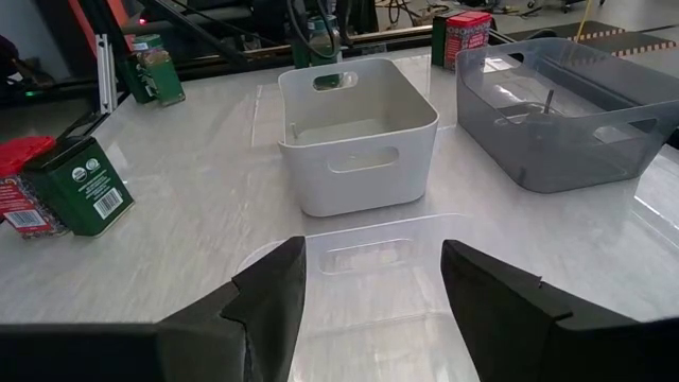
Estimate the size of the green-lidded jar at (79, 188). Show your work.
Real span ≈ 8.6 cm
Edge pixels: (53, 149), (105, 227)
Span in pixels = sqrt((105 - 53)^2 + (227 - 149)^2) = 94 px
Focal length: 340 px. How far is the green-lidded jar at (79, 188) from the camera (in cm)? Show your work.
Distance = focal length * real span / span in pixels = 340 * 8.6 / 94 = 31.1 cm
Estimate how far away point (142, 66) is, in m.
0.574
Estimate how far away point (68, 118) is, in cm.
62.3
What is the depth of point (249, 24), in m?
0.984
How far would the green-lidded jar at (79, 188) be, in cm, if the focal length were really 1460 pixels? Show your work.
Distance = focal length * real span / span in pixels = 1460 * 8.6 / 94 = 133.6 cm
